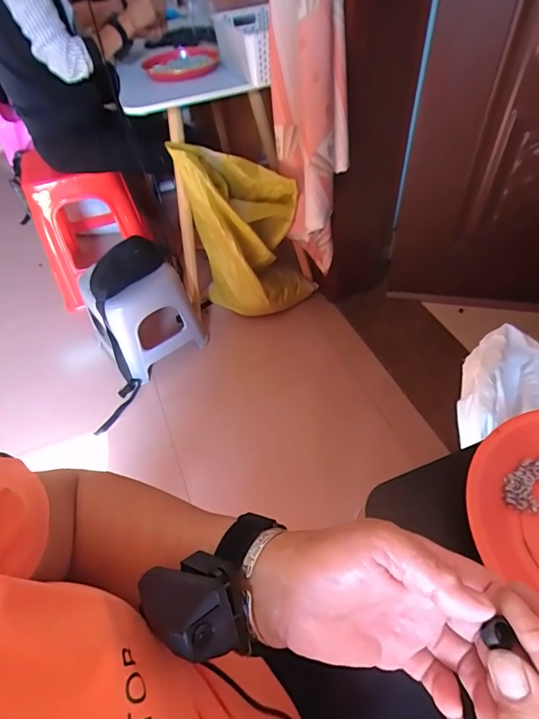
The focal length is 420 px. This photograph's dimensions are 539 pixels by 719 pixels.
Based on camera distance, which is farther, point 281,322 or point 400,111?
point 281,322

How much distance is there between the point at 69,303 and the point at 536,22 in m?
1.613

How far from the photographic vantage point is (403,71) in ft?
3.334

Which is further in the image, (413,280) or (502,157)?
(413,280)

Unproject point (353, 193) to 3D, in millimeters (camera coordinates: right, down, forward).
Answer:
(241, -480, 1206)

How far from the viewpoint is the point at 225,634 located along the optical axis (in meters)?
0.201

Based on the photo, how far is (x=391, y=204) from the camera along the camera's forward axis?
131.3 cm

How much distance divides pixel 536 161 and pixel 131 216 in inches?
50.43

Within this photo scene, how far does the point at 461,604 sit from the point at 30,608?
0.635 feet

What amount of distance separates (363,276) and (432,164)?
42.1 centimetres

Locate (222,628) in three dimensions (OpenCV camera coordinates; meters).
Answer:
(-0.023, 0.129, 0.200)

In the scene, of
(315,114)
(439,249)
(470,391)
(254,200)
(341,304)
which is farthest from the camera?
(341,304)

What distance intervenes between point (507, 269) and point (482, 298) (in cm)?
12.9

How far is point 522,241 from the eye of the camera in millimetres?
1297

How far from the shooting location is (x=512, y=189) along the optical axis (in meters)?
1.175

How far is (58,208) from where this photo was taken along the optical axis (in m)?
1.377

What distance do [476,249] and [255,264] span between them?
71.8 cm

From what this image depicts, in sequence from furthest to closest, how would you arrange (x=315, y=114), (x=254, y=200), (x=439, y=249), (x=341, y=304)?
(x=341, y=304) → (x=439, y=249) → (x=254, y=200) → (x=315, y=114)

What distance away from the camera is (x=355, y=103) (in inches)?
39.37

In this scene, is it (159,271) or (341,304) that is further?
(341,304)

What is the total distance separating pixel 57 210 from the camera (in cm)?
139.8

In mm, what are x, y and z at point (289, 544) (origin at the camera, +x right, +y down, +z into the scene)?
(11, 104, 234)

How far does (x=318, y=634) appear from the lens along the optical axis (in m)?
0.227
